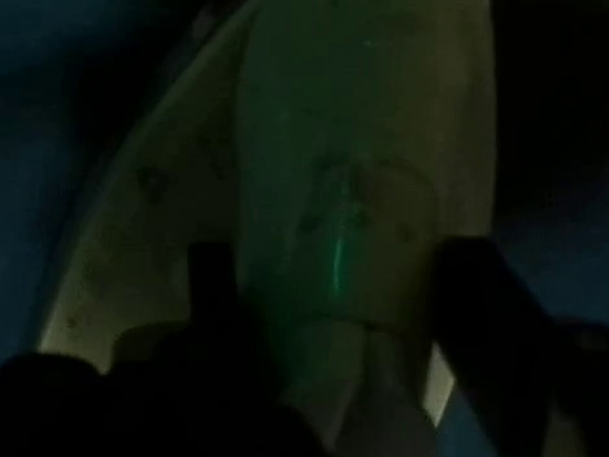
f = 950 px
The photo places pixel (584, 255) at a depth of 10.9 inches.
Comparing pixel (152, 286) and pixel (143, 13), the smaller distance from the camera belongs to pixel (152, 286).
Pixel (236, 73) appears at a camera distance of 7.4 inches.
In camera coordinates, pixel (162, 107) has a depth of 7.6 inches.
